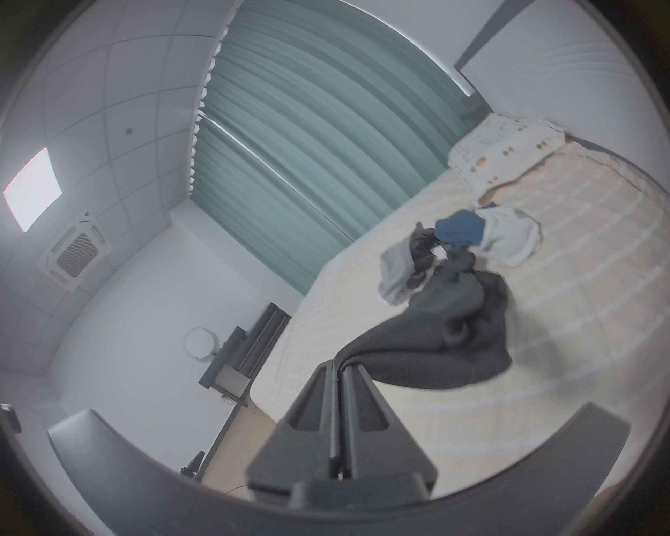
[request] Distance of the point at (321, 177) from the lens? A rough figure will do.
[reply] About 167 centimetres.
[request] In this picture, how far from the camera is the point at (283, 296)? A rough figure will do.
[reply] About 307 centimetres.
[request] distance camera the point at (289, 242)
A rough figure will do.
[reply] About 247 centimetres.
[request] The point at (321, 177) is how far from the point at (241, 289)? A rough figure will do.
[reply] About 235 centimetres.
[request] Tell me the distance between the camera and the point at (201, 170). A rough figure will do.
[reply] About 210 centimetres.
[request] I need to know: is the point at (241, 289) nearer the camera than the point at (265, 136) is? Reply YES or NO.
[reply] NO.
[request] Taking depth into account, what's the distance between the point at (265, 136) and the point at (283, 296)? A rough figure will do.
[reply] About 240 centimetres.
